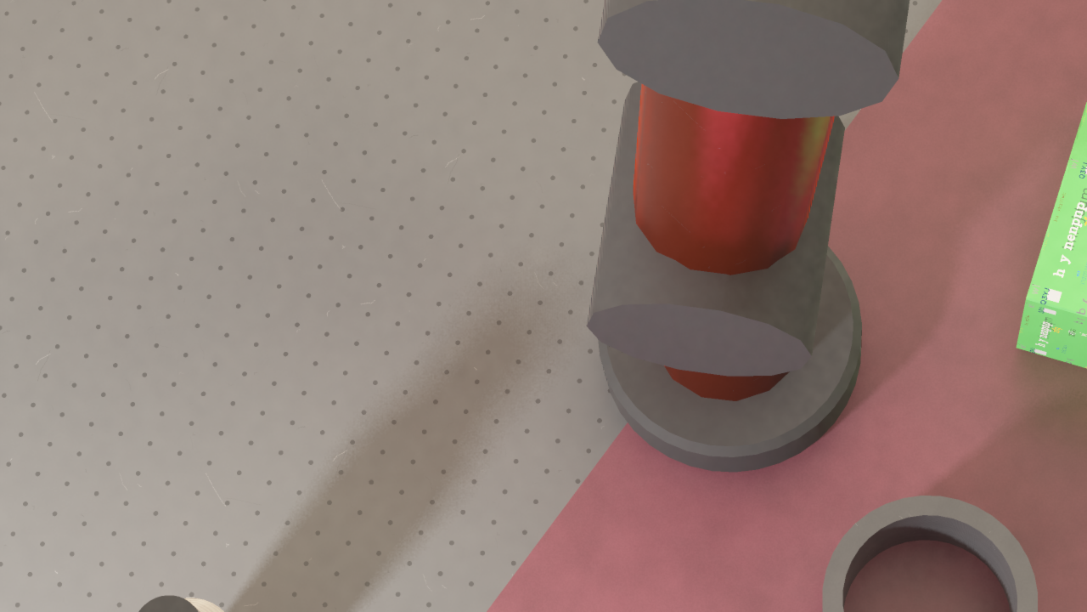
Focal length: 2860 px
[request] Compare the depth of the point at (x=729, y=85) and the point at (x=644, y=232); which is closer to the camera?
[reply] the point at (x=729, y=85)
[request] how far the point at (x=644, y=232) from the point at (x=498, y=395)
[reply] 0.23 m
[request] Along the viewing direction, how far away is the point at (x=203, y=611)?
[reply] 1.22 m
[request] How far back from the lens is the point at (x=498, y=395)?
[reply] 1.35 m
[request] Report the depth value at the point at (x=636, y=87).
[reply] 1.18 m
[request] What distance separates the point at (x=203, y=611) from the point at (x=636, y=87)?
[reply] 0.29 m
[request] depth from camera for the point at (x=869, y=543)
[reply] 1.27 m
